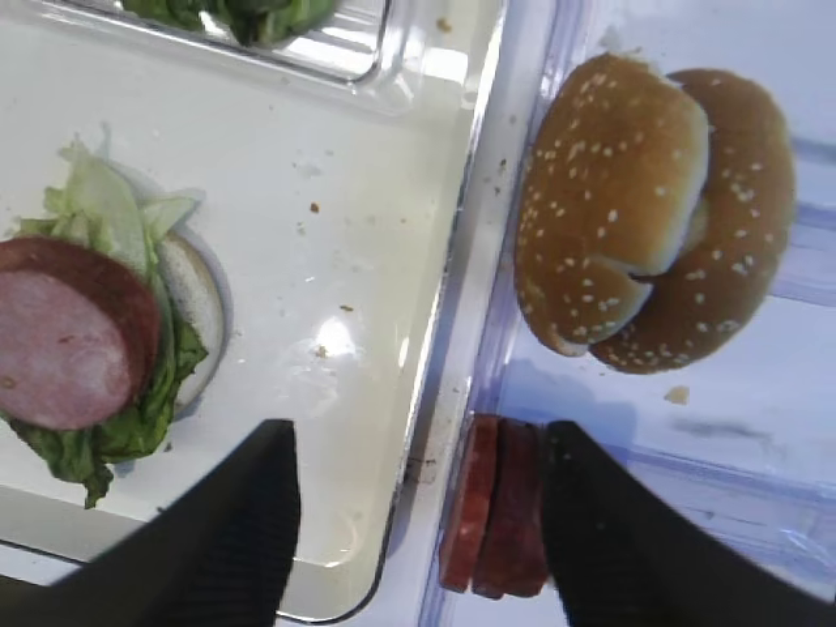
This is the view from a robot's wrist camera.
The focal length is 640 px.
Query: Work out how far the tray located at (332, 290) is from the camera's viewpoint.
A: 124.6 cm
B: 272.7 cm
C: 56.9 cm
D: 26.0 cm
Result: D
Query: The gripper needs to line up with the tray located at (332, 290); what side-to-side move does that take?
A: 3.5 cm to the right
B: 3.5 cm to the left
Result: B
